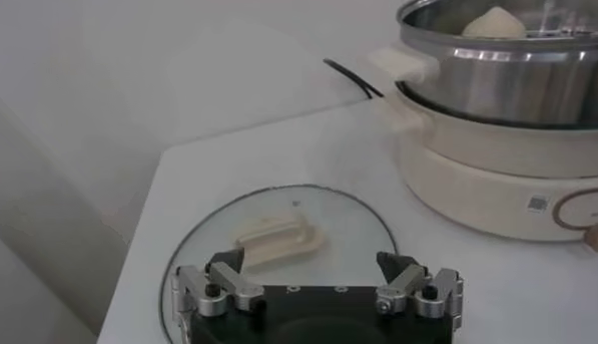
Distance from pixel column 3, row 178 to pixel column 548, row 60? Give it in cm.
83.0 cm.
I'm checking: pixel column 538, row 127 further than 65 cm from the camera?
No.
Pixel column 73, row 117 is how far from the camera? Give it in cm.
58.1 cm.
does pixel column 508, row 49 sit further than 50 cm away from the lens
No.
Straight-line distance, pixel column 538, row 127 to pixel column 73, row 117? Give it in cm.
67.8 cm.
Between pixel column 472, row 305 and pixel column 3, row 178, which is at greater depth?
Pixel column 3, row 178.
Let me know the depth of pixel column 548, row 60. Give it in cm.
25.9 cm.
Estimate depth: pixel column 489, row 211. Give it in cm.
34.7 cm.
